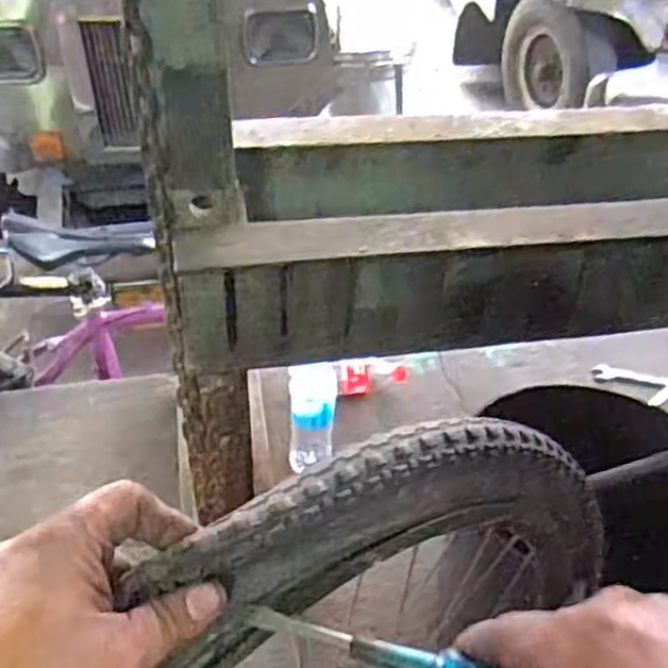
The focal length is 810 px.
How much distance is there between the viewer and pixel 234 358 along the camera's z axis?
784 mm

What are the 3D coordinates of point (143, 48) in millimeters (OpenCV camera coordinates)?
(-144, -217, 636)

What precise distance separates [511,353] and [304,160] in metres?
0.70

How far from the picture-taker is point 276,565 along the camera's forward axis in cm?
38.8

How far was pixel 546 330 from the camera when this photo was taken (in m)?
0.88

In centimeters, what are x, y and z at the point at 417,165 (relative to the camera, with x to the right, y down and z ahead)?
(9.8, -19.4, 93.9)

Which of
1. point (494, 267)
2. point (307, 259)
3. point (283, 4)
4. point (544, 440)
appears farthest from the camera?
point (283, 4)

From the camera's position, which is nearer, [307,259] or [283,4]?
[307,259]

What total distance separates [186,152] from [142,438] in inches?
27.57

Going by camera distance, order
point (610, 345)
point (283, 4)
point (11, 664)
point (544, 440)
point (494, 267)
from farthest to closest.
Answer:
point (283, 4), point (610, 345), point (494, 267), point (544, 440), point (11, 664)

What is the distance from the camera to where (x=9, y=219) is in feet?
4.72

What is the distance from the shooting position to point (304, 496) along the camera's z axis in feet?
1.31

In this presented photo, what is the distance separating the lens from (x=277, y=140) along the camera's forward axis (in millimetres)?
891

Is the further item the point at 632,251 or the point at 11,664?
the point at 632,251

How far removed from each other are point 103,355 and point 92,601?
4.388ft

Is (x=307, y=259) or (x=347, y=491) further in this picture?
(x=307, y=259)

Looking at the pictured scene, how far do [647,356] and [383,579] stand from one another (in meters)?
0.70

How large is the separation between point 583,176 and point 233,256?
50.1cm

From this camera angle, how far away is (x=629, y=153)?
991 mm

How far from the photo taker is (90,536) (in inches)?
13.48

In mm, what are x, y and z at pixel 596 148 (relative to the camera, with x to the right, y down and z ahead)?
(322, -228, 983)

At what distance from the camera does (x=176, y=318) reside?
0.75m

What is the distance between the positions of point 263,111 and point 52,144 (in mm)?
611
